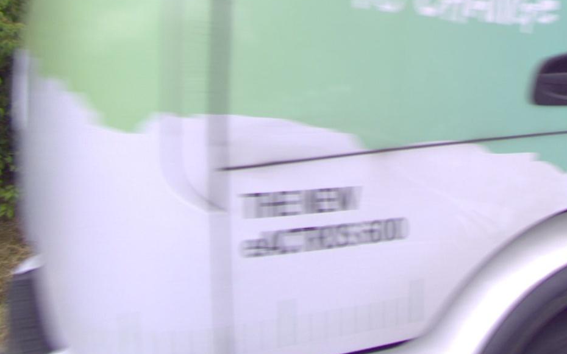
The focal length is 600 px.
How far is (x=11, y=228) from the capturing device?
649 cm

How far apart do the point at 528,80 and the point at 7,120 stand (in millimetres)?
5670

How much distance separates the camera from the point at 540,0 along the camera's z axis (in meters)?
1.51

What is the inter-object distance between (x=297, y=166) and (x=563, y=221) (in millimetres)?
897

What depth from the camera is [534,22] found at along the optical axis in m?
1.50

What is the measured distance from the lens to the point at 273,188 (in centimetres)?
233

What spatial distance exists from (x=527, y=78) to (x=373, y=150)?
472 millimetres

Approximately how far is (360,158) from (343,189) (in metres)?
0.12

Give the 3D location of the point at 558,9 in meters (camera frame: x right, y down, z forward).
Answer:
(0.75, -0.44, 1.52)

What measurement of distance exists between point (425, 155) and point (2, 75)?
19.9ft

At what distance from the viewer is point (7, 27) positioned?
5.98 meters

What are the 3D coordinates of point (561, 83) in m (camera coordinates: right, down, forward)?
(0.76, -0.25, 1.54)

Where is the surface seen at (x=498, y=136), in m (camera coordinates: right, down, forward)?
(0.57, -0.10, 1.51)

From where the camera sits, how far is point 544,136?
1.55m

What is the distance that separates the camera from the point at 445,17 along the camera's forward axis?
5.07 ft

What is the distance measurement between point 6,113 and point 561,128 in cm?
614

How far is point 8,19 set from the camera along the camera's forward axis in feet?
19.5

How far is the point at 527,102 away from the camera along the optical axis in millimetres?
1522
